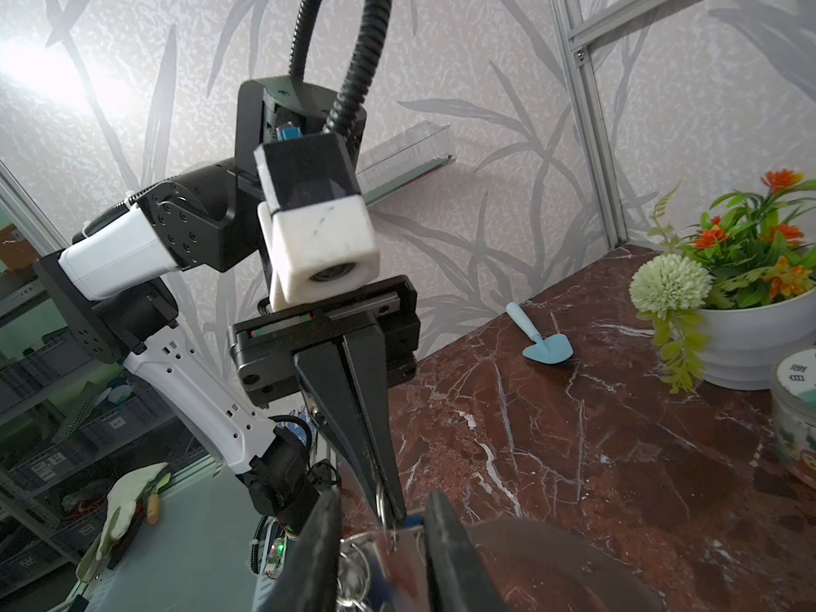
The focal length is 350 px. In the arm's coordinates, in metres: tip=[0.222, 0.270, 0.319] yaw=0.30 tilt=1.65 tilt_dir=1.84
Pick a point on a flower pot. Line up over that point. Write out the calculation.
Flower pot: at (756, 336)
Spot straight below the gripper: below the picture
Error right in the picture ≈ 0.302 m
Error up in the picture ≈ 0.226 m
Picture right, in the arm's axes = (cos(yaw), sin(yaw)) = (cos(0.30), sin(0.30)) = (0.955, 0.296)
Picture up, in the arm's axes = (-sin(yaw), cos(yaw)) = (-0.296, 0.955)
Move = error right * picture right + error up * picture up = 0.302 * (0.955, 0.296) + 0.226 * (-0.296, 0.955) = (0.222, 0.305) m
New position = tip + move = (0.222, 0.270) + (0.222, 0.305) = (0.444, 0.575) m
Length of the move = sqrt(0.222^2 + 0.305^2) = 0.377 m
Lined up already (within 0.02 m)? 0.377 >= 0.02, so no
